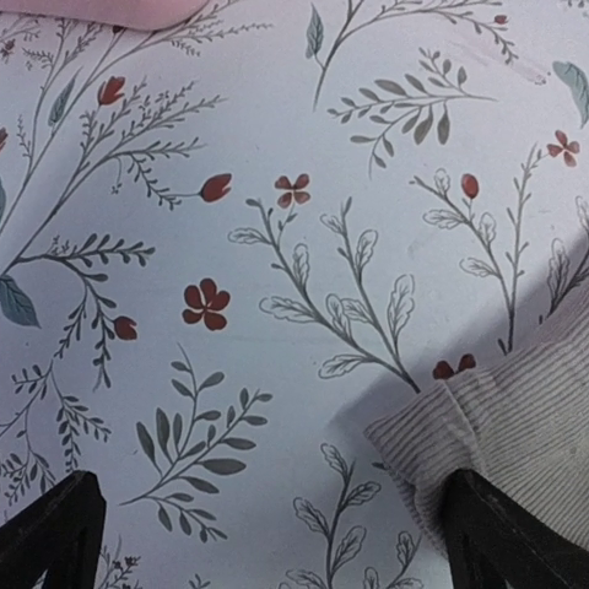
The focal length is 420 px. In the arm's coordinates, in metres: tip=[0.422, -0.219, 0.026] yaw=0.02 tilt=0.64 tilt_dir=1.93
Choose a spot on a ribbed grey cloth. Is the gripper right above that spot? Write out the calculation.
Ribbed grey cloth: at (563, 423)
Spot straight below the gripper: (293, 474)
Offset right in the image ≈ 0.074 m
Offset up in the image ≈ 0.016 m
Image right, in the arm's axes = (cos(yaw), sin(yaw)) = (cos(0.02), sin(0.02)) = (1.000, 0.020)
Image up, in the arm's axes = (-sin(yaw), cos(yaw)) = (-0.020, 1.000)
Move = offset right × image right + offset up × image up = 0.074 × (1.000, 0.020) + 0.016 × (-0.020, 1.000) = (0.074, 0.017) m
New position = tip + move = (0.422, -0.219) + (0.074, 0.017) = (0.496, -0.202) m
Distance to move = √(0.074² + 0.017²) = 0.076 m
Lined up (within 0.02 m)? 0.076 ≥ 0.02, so no
